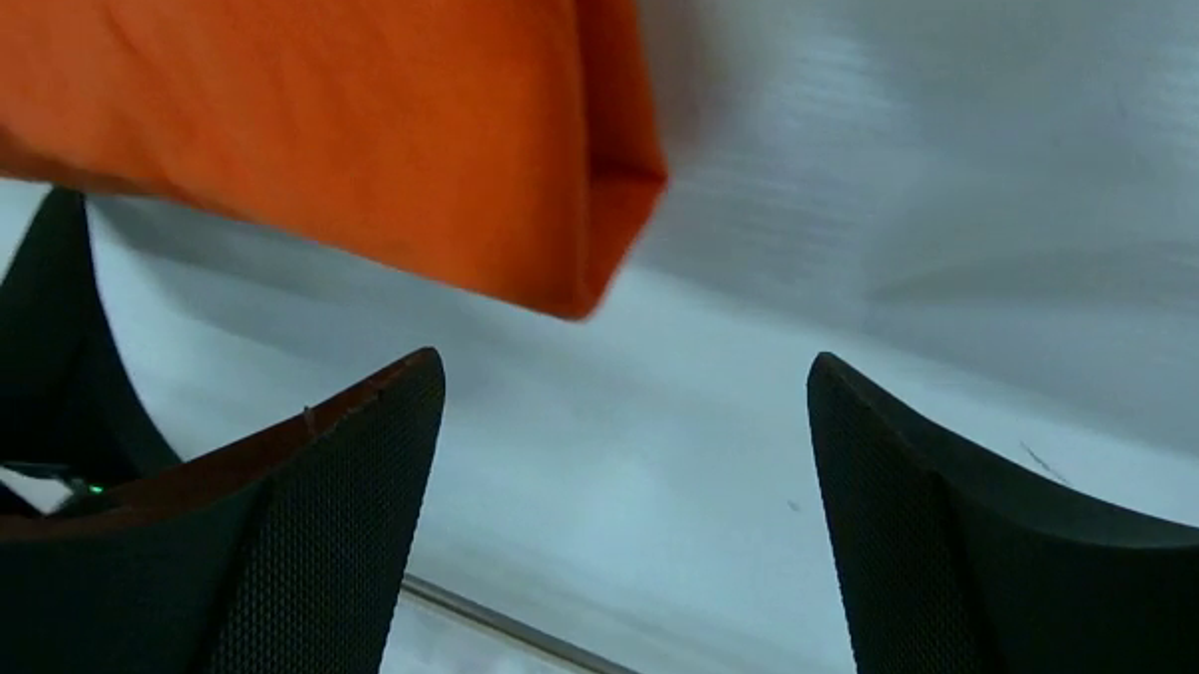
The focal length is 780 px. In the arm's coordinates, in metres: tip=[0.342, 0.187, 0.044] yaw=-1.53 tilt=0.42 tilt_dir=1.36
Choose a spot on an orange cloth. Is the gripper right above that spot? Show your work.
Orange cloth: pixel (333, 18)
Where the gripper would land: (682, 268)
Offset right in the picture ≈ -0.065 m
Offset up in the picture ≈ 0.051 m
Picture right, in the arm's axes = (cos(yaw), sin(yaw)) = (cos(-1.53), sin(-1.53)) = (0.041, -0.999)
Picture up, in the arm's axes = (-sin(yaw), cos(yaw)) = (0.999, 0.041)
Move = offset right × picture right + offset up × picture up = -0.065 × (0.041, -0.999) + 0.051 × (0.999, 0.041) = (0.048, 0.067) m
Target = tip + move = (0.342, 0.187) + (0.048, 0.067) = (0.390, 0.254) m
Distance to move = √(0.048² + 0.067²) = 0.082 m
Lined up (within 0.02 m)? 0.082 ≥ 0.02, so no
